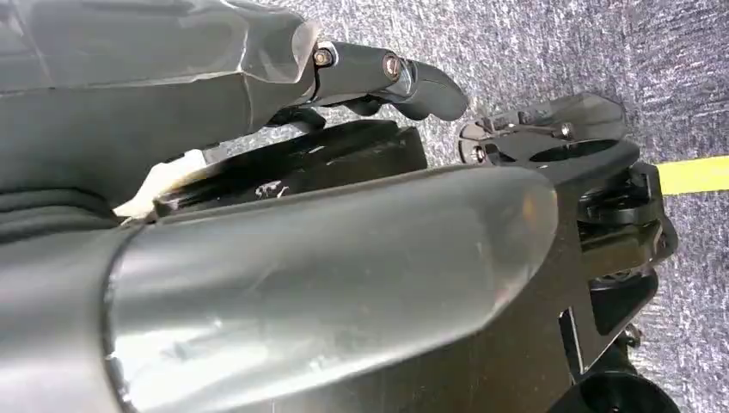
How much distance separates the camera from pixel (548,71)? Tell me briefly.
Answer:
The depth is 0.54 m.
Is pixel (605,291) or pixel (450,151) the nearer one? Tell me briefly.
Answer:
Should be pixel (605,291).
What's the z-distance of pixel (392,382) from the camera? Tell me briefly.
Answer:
About 0.12 m from the camera.
